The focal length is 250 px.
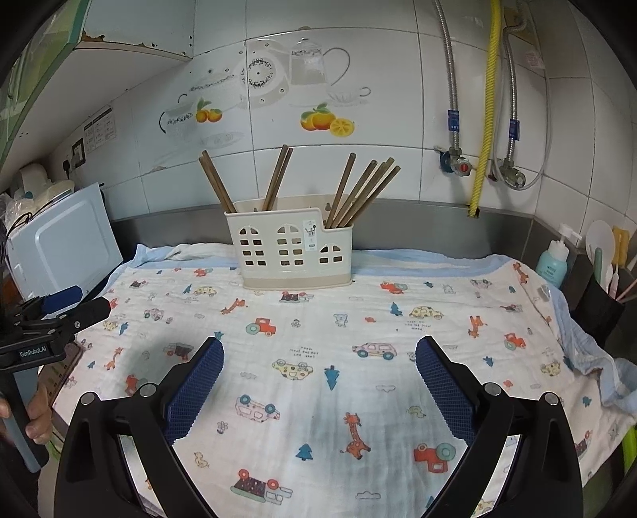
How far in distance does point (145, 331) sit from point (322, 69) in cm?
55.7

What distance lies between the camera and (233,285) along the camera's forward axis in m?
0.432

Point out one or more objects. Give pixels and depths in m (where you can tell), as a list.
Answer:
- teal pump bottle (553,262)
- white appliance (64,247)
- cartoon-print cloth (318,342): 0.314 m
- cream plastic utensil holder (292,253): 0.378 m

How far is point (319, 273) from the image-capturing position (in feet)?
1.314

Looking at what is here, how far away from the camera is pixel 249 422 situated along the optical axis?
0.726ft

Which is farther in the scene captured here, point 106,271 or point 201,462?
point 106,271

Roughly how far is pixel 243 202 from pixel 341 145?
211mm

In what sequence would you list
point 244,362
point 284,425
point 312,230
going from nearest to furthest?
point 284,425 < point 244,362 < point 312,230

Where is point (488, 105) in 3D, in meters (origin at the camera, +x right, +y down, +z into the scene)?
(0.307, -0.298, 0.282)

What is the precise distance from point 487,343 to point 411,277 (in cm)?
18.7

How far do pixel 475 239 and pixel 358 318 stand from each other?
13.16 inches

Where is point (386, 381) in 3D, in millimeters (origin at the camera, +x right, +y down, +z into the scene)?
(80, 129, 257)

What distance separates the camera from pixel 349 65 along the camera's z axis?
326mm

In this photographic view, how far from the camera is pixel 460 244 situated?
46.4 cm

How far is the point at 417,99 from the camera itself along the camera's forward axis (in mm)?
344

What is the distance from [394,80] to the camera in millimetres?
330

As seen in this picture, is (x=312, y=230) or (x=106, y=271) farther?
(x=106, y=271)

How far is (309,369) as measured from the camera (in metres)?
0.279
